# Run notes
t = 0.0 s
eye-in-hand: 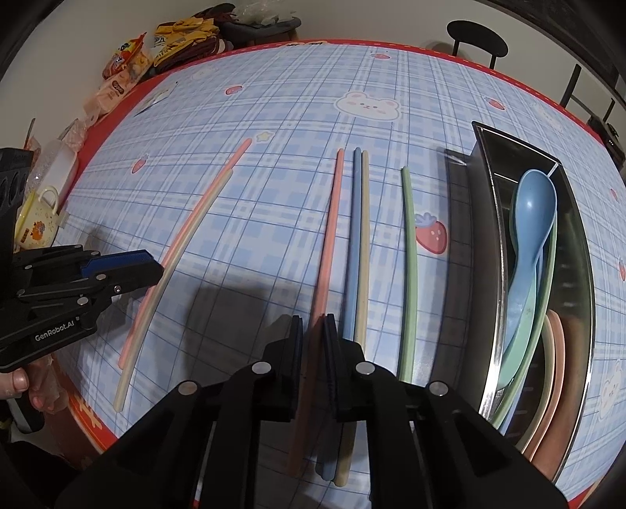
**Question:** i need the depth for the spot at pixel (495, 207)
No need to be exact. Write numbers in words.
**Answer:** Ten centimetres.

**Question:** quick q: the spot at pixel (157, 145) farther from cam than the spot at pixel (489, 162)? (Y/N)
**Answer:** Y.

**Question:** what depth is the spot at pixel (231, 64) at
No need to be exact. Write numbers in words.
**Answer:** Thirty-one centimetres.

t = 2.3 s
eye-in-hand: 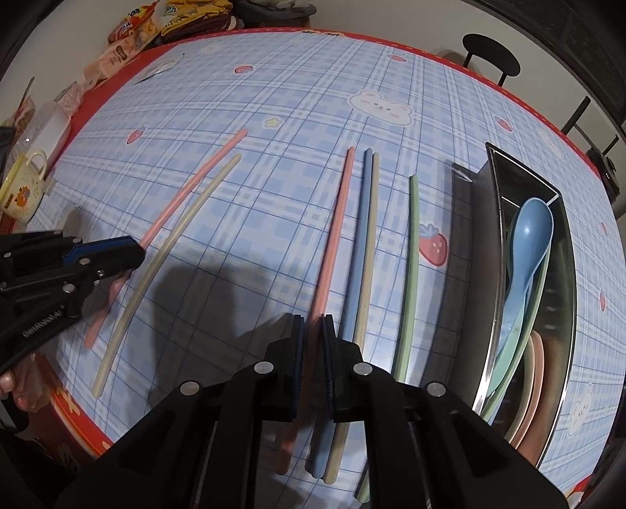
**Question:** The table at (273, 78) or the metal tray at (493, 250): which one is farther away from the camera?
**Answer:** The table.

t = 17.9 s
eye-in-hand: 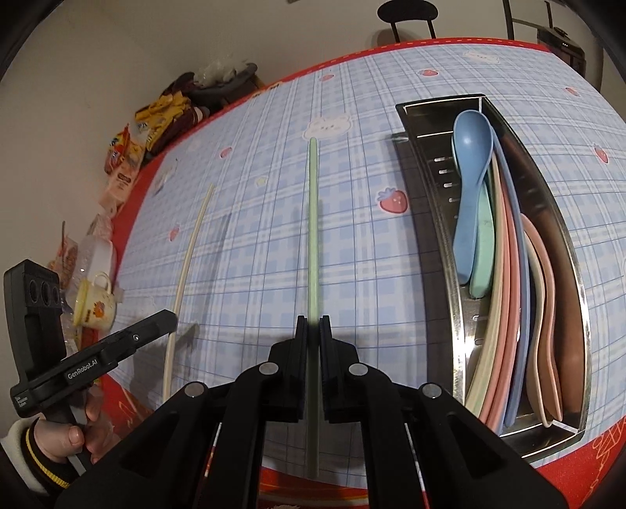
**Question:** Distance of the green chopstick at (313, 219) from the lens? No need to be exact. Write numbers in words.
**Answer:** Sixteen centimetres.

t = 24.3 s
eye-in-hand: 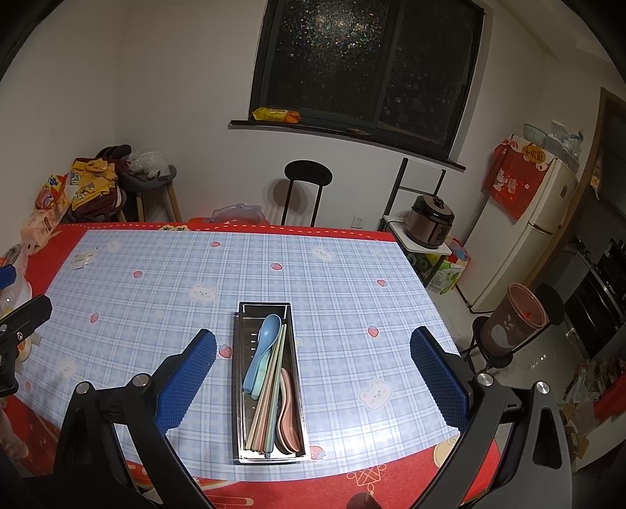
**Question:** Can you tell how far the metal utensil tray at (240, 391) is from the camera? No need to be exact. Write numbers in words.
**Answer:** Thirty centimetres.

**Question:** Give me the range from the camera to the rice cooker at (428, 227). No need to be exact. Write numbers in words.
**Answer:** One hundred twenty-seven centimetres.

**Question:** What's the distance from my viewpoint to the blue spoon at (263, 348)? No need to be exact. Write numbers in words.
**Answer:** Thirty-nine centimetres.

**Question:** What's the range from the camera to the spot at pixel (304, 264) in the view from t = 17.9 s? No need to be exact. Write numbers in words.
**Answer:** Twenty-one centimetres.

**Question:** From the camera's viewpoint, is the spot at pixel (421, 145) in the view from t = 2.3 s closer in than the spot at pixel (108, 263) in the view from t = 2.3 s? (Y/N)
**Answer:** N.

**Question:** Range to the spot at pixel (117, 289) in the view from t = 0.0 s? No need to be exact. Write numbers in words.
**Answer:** Eleven centimetres.

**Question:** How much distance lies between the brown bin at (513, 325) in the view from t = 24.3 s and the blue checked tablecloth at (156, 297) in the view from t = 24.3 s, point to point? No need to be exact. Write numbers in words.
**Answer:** One hundred eighteen centimetres.

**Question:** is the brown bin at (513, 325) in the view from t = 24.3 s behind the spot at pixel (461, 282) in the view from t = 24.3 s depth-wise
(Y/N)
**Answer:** N.

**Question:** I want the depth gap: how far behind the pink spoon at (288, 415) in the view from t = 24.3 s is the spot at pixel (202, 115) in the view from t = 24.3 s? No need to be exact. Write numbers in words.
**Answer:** Seventy-one centimetres.

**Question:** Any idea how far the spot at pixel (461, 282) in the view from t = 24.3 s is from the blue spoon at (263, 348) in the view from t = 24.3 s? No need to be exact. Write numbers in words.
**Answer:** One hundred ninety-one centimetres.

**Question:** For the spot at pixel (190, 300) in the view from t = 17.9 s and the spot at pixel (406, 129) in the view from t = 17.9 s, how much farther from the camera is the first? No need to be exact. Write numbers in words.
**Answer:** Nine centimetres.

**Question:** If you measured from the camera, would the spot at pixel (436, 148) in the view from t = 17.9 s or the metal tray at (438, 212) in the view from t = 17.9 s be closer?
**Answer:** The metal tray at (438, 212) in the view from t = 17.9 s.

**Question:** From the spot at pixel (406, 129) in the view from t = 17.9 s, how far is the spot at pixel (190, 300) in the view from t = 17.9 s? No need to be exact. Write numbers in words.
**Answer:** Twenty-nine centimetres.

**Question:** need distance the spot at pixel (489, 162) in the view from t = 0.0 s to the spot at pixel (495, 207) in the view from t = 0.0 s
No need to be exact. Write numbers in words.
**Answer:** Four centimetres.

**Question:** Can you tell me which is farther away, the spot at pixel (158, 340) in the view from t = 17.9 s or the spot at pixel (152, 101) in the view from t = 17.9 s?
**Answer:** The spot at pixel (152, 101) in the view from t = 17.9 s.

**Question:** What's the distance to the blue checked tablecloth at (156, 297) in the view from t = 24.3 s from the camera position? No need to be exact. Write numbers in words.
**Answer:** Forty-four centimetres.

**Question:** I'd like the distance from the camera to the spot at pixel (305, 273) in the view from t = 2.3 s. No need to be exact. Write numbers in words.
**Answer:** Fourteen centimetres.

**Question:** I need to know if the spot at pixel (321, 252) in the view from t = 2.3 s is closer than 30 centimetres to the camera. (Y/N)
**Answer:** Y.

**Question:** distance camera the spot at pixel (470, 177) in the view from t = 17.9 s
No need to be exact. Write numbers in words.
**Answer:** Fourteen centimetres.

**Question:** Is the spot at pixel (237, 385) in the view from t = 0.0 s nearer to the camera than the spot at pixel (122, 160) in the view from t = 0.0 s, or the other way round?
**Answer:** The spot at pixel (237, 385) in the view from t = 0.0 s.

